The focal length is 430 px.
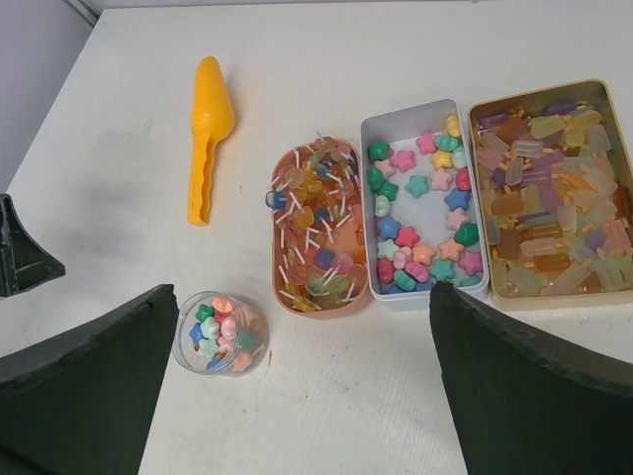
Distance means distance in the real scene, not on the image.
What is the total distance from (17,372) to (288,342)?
1.276 feet

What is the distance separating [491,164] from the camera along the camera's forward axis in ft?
1.345

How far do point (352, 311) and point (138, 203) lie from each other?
363 millimetres

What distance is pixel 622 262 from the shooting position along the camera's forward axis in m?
0.349

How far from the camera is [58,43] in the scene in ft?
2.658

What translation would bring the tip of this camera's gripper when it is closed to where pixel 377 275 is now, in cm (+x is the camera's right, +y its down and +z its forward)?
(6.3, 1.7, 26.2)

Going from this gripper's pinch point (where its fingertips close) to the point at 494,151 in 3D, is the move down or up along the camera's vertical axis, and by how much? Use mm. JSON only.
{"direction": "up", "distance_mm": 101}

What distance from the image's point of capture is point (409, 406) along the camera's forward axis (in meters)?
0.387

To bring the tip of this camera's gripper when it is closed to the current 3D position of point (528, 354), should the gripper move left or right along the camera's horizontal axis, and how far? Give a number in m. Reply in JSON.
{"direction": "right", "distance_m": 0.047}

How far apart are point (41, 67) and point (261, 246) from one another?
63.7cm

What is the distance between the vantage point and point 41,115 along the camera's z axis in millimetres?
814

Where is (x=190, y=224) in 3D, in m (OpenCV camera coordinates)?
(-0.165, -0.017, 0.555)

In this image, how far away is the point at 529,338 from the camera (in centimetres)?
9.5

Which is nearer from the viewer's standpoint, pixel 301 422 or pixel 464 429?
pixel 464 429

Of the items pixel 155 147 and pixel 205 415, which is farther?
pixel 155 147

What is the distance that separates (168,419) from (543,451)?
0.477 meters

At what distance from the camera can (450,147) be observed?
0.429 meters

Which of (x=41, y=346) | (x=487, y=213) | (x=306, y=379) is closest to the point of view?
(x=41, y=346)

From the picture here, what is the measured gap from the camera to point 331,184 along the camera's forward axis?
450 millimetres

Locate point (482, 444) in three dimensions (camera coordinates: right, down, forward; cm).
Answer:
(4.1, 5.1, 10.5)

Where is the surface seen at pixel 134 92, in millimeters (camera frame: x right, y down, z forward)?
(-301, -239, 695)

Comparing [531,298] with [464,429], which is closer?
[464,429]

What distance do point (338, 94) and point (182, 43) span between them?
0.322m

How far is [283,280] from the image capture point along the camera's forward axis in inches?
17.29

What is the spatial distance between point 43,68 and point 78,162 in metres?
0.260

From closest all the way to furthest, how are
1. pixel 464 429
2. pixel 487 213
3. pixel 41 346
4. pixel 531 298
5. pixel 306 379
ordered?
pixel 41 346
pixel 464 429
pixel 531 298
pixel 487 213
pixel 306 379

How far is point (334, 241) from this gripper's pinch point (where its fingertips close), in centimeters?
30.7
